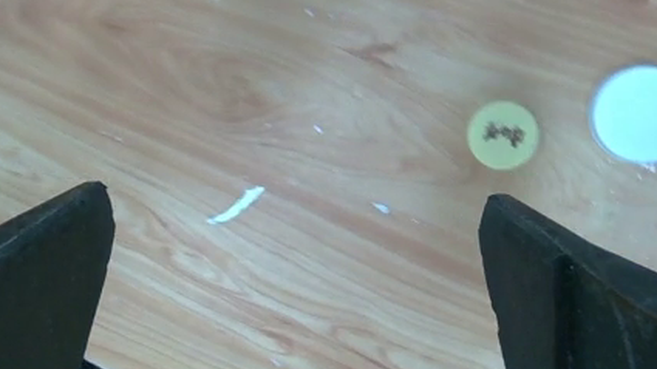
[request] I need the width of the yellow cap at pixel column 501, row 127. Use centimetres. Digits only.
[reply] 3.0
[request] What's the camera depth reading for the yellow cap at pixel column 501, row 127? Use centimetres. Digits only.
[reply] 28.6
